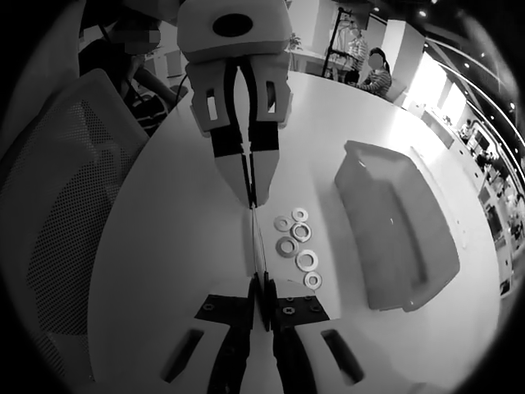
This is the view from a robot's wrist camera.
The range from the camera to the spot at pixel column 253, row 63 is 100 mm.
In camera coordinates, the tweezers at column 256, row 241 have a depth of 141 mm.
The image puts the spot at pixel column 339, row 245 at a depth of 145 mm.
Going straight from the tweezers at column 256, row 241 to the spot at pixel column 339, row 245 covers 77 mm.
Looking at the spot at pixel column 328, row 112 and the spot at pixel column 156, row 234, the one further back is the spot at pixel column 328, row 112.
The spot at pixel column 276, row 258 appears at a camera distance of 134 mm.
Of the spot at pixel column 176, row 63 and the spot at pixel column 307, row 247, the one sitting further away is the spot at pixel column 176, row 63.
